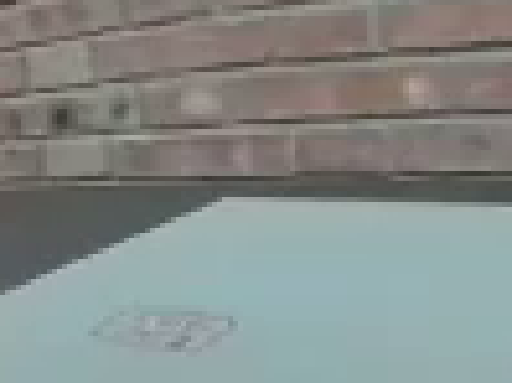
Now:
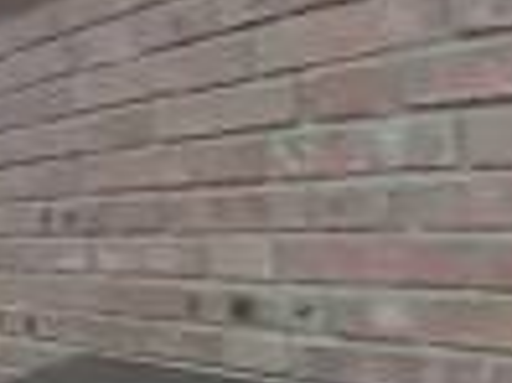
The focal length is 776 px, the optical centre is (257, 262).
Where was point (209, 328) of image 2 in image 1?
[30, 143]
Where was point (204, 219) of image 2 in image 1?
[24, 33]
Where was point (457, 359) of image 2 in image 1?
[264, 134]
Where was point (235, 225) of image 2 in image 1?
[53, 34]
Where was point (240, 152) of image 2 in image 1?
out of view
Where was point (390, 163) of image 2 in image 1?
out of view
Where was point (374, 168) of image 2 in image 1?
out of view
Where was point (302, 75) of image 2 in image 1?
out of view
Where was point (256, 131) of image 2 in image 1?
out of view
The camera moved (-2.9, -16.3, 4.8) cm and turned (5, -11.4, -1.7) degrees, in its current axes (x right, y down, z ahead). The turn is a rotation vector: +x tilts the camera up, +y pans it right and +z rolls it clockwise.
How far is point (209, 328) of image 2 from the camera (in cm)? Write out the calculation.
In image 1: (30, 143)
Lens distortion: too large to triangulate
Depth by eye ≈ 102.0 cm
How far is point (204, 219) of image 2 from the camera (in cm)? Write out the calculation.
In image 1: (24, 33)
Lens distortion: too large to triangulate
Depth by eye ≈ 98.5 cm
